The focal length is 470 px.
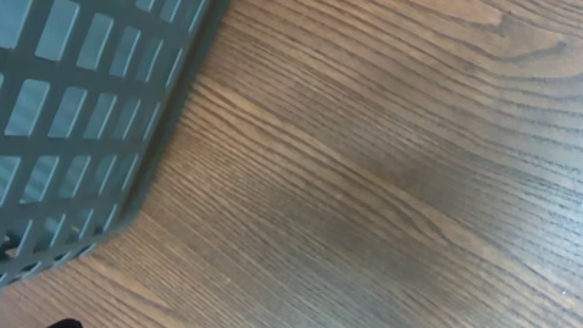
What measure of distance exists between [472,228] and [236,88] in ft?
0.603

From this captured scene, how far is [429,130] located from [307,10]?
4.51 inches

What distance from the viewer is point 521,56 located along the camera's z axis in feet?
0.886

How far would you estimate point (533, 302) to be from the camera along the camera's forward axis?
0.265m

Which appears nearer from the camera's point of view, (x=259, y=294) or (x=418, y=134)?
(x=418, y=134)

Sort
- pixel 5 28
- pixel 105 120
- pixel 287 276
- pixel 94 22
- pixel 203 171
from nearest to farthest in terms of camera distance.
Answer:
pixel 5 28
pixel 94 22
pixel 105 120
pixel 287 276
pixel 203 171

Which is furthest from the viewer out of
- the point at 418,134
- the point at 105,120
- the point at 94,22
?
the point at 418,134

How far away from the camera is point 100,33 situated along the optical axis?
229 mm

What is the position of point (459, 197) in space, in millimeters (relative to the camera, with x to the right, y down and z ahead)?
(104, 21, 281)

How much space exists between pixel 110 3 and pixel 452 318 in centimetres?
25.6

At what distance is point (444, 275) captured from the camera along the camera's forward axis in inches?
11.14

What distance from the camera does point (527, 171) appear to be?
267 mm

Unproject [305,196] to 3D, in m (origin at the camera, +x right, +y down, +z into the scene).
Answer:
(0.010, 0.022, 0.315)

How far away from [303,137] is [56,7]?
0.522 ft

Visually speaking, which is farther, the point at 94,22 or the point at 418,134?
the point at 418,134

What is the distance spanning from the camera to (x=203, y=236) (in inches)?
13.43

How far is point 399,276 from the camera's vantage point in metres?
0.292

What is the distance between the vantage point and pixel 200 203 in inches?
13.47

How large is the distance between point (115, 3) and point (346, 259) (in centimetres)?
19.7

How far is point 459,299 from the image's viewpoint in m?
0.279

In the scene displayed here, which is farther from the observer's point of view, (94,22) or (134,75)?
(134,75)

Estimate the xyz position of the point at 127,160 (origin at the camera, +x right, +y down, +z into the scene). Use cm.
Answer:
(-10.2, -0.2, 30.1)

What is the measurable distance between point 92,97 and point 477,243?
230 millimetres
